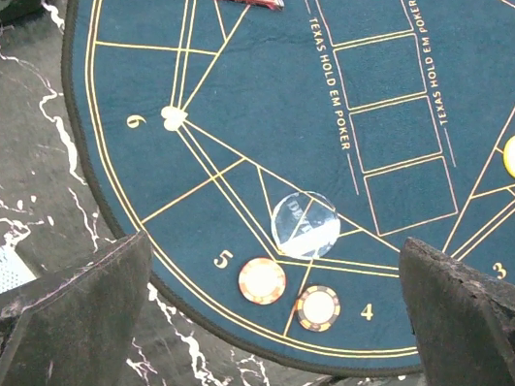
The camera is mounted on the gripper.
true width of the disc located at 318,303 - 39 mm
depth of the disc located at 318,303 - 385 mm
